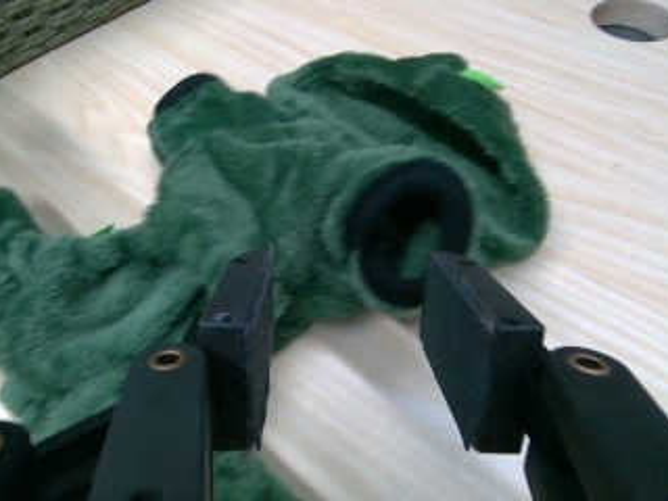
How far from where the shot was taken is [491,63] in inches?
10.95

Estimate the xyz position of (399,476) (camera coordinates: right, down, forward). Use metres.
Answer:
(0.022, 0.077, 0.156)

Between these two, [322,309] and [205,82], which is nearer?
[322,309]

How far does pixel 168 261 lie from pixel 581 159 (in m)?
0.203

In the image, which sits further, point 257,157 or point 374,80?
point 374,80

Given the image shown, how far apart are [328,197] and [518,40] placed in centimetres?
20.8

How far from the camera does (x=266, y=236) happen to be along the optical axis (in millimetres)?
167

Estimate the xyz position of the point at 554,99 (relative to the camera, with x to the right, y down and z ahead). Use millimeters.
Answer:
(121, -84, 258)

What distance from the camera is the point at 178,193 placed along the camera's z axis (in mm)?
167

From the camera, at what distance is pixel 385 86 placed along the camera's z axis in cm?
23.3

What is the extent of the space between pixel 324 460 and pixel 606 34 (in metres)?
0.299

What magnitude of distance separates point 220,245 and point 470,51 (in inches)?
8.44

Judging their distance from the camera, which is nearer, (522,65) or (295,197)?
(295,197)

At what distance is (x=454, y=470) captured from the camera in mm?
157

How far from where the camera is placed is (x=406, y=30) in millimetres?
300

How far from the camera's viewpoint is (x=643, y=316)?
187 mm

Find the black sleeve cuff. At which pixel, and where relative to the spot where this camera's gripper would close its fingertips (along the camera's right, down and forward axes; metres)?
(412,245), offset (0.026, -0.008, 0.048)

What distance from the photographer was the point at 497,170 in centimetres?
21.7
